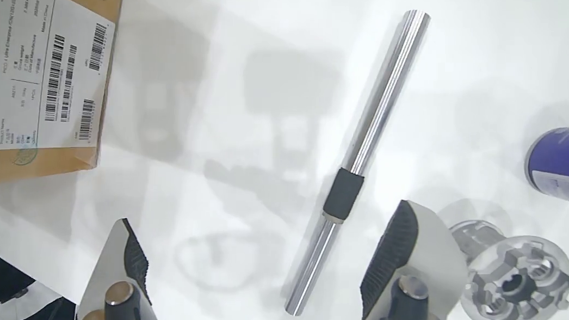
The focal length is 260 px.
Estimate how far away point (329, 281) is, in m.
0.212
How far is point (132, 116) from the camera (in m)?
0.216
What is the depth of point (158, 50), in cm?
19.8
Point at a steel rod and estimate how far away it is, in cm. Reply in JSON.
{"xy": [359, 147], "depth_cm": 17.5}
